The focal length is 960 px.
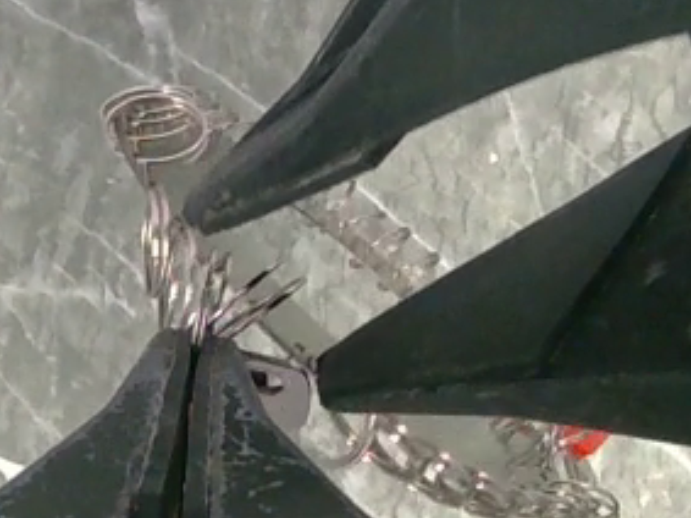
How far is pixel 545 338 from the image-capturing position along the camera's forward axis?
0.434 feet

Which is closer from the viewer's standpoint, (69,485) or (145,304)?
(69,485)

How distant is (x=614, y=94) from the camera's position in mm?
429

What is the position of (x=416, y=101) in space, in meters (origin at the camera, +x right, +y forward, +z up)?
(0.008, 0.108, 0.018)

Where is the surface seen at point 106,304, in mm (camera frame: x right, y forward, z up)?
(-116, 454, -22)

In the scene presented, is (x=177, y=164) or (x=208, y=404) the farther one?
(x=177, y=164)

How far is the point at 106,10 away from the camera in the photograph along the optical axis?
0.470 m

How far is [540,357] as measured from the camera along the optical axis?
0.130 meters

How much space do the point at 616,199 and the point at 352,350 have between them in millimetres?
49

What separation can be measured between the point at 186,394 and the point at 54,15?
1.338 feet

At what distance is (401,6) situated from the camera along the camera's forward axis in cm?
10.2

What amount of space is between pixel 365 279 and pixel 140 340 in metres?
0.111

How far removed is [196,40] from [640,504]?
28.8cm

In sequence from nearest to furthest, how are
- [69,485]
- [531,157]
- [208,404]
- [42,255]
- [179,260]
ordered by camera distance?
[69,485] → [208,404] → [179,260] → [531,157] → [42,255]

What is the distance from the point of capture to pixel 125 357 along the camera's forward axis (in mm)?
450

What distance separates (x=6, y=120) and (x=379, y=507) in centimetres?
26.3

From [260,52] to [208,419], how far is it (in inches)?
14.65

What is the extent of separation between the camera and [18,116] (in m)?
0.471

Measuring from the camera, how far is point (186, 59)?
0.461m

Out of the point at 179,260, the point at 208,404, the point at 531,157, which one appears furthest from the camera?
the point at 531,157

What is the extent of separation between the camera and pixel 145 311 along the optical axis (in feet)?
1.479

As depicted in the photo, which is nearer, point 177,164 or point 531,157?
point 177,164

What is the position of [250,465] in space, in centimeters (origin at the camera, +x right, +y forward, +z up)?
(-0.9, 9.1, -2.0)
